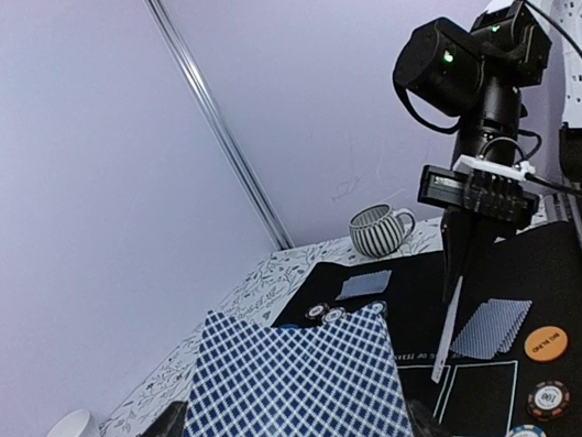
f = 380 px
- I'm about to grab the grey striped mug. How wide is it? Roughly is fine.
- approximately 129 millimeters
- How far back from the lens is the grey striped mug? Roughly is fine.
- approximately 677 millimeters
